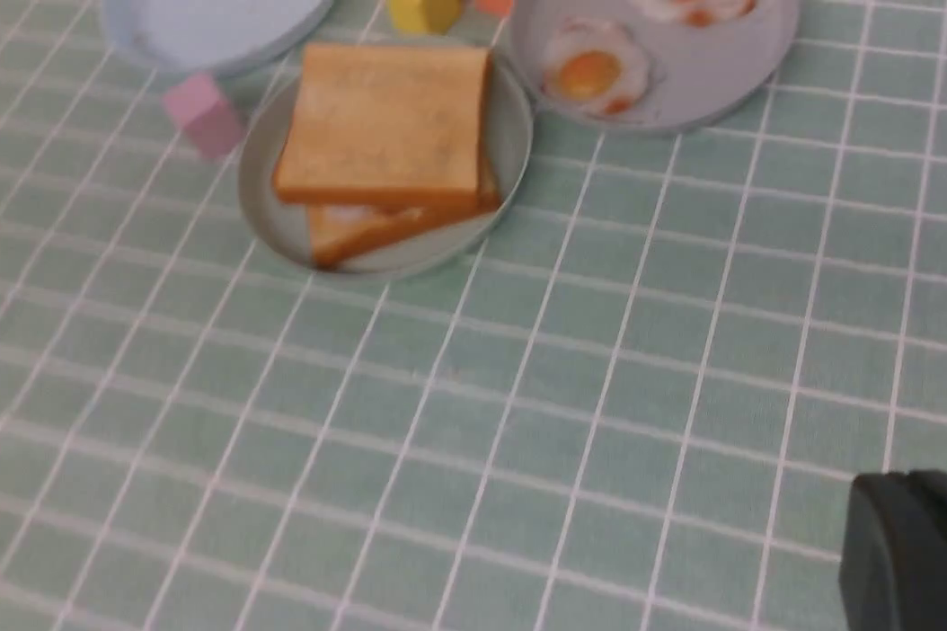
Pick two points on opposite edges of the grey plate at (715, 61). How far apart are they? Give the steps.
Real span ≈ 16.8 cm
Edges: (515, 65), (778, 65)
Span in the image = 778 - 515 = 263 px
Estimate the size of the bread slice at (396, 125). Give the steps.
Real span ≈ 11.3 cm
Edges: (291, 122), (482, 129)
Span in the image = √((482 - 291)² + (129 - 122)²) = 191 px
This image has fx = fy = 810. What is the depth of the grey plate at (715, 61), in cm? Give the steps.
Depth = focal length · real span / span in the image = 810 · 16.8 / 263 = 51.7 cm
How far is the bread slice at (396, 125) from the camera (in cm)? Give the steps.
Depth = focal length · real span / span in the image = 810 · 11.3 / 191 = 47.9 cm
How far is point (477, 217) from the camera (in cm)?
49.2
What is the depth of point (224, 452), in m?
0.451
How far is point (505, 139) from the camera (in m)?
0.515
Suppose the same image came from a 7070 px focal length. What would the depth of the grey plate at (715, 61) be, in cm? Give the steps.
Depth = focal length · real span / span in the image = 7070 · 16.8 / 263 = 451.6 cm
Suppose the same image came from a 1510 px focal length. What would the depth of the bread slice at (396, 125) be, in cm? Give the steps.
Depth = focal length · real span / span in the image = 1510 · 11.3 / 191 = 89.3 cm
